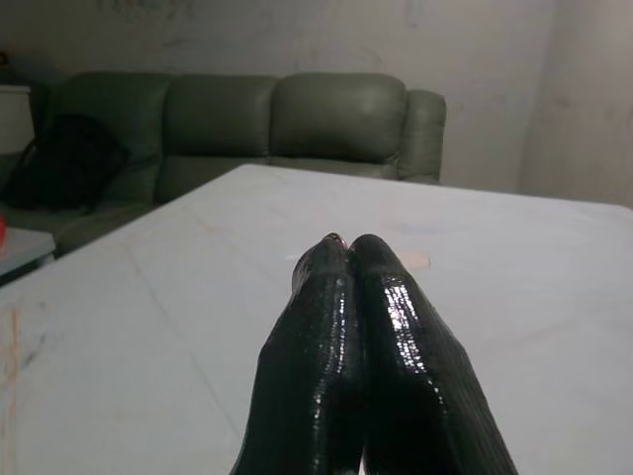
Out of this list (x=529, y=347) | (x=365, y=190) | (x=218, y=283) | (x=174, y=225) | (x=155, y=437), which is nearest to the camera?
(x=155, y=437)

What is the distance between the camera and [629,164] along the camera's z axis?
2.915ft

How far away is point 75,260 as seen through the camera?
0.442 m

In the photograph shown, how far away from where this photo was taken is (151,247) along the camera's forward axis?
0.479m

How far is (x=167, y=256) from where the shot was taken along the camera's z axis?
1.504 feet

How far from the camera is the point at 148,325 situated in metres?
0.338

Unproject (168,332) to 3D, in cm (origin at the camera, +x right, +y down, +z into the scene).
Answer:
(-12.0, 8.0, 33.0)

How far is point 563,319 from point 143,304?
392 millimetres

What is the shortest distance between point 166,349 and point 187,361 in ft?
0.078

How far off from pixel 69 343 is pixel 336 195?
563 mm

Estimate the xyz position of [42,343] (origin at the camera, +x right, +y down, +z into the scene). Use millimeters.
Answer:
(-211, 84, 310)

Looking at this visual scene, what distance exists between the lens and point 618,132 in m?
0.942

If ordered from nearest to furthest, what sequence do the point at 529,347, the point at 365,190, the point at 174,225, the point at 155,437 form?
the point at 155,437 < the point at 529,347 < the point at 174,225 < the point at 365,190

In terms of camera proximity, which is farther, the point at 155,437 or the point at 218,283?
the point at 218,283

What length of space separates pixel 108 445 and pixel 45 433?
4.0 cm

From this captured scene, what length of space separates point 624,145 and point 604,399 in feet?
2.854

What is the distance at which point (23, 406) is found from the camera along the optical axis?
0.255m

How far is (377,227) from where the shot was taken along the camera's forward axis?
1.918 feet

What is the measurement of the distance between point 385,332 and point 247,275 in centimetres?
37.1

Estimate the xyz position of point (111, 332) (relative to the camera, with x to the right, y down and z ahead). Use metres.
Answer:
(-0.165, 0.079, 0.326)

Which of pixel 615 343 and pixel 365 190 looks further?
pixel 365 190

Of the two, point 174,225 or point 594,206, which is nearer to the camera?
point 174,225

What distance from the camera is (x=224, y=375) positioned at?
0.287m
